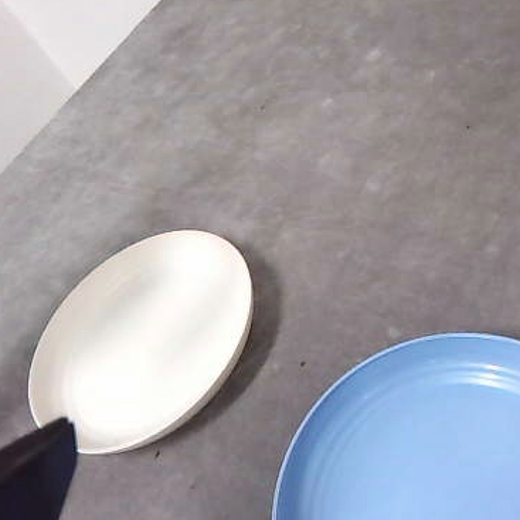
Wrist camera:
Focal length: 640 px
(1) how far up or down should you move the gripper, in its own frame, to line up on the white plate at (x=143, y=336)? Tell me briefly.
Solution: Shift 16.0 cm down.
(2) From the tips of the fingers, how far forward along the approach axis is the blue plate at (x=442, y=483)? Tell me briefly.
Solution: 18.9 cm in the pointing direction.
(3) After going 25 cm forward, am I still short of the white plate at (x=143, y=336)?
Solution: Yes.
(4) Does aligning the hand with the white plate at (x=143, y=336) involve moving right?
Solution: No.
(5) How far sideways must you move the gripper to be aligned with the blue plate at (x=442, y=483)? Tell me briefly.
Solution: 7.4 cm to the right or so.
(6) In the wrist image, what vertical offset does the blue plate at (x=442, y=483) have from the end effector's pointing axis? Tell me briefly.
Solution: Nudge it 16.3 cm down.
